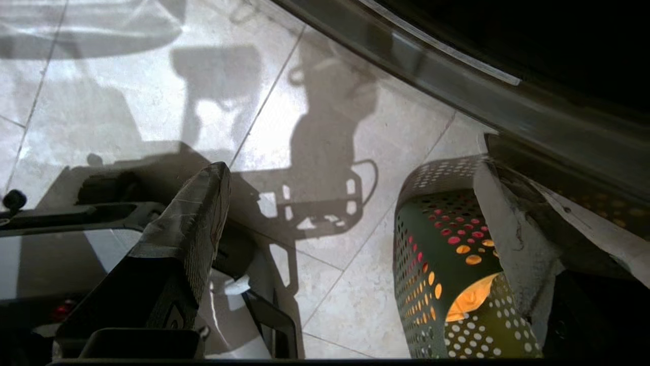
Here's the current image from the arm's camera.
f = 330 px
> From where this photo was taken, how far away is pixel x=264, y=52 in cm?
54 centimetres
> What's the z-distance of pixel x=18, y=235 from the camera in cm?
40 centimetres
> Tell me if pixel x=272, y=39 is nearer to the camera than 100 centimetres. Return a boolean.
true
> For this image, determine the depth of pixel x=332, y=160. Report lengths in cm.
63 centimetres
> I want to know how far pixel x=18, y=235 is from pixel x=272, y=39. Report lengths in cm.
44 centimetres
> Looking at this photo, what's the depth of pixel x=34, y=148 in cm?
57 centimetres
